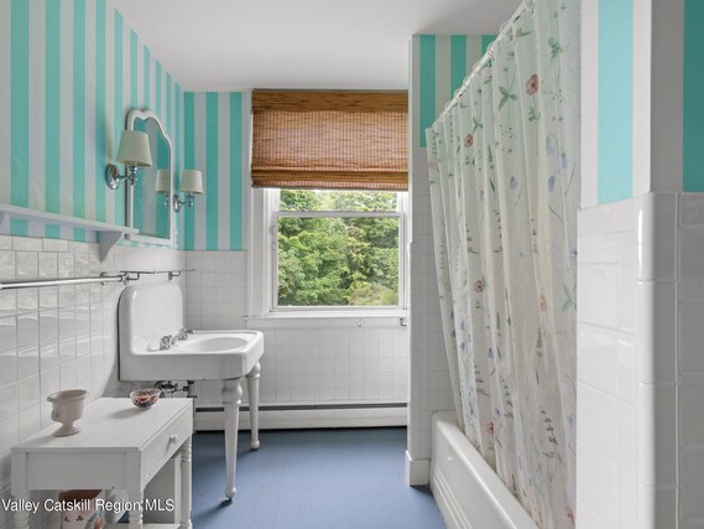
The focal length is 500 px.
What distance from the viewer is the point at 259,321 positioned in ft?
11.0

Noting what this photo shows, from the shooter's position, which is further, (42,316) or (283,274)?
(283,274)

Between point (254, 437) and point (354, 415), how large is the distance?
2.34 feet

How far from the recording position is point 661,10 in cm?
81

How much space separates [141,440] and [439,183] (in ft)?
5.47

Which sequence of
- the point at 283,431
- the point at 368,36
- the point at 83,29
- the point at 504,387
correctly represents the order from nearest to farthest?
the point at 504,387
the point at 83,29
the point at 368,36
the point at 283,431

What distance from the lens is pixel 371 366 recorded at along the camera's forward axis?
11.2 feet

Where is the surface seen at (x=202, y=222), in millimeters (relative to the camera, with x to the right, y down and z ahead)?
(-1027, -288, 3367)

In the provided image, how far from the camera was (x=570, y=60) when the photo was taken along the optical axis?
1144mm

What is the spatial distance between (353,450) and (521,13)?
2.51 m

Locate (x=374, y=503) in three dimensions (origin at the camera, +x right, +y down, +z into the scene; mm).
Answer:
(107, 1160, 2408)

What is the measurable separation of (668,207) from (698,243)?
0.27ft

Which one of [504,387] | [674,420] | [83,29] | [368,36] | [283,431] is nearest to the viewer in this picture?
[674,420]

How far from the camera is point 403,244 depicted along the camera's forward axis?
3.53 m

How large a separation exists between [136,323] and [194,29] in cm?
152

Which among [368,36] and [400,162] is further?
[400,162]

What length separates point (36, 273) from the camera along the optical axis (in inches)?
64.9

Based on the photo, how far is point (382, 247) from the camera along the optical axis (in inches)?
139

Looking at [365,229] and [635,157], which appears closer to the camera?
[635,157]

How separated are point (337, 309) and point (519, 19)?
242cm

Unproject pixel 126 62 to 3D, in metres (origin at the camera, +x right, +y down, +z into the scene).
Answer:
(-1.13, -1.01, 2.45)

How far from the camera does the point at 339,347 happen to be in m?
3.40

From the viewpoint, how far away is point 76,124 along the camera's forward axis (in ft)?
6.38
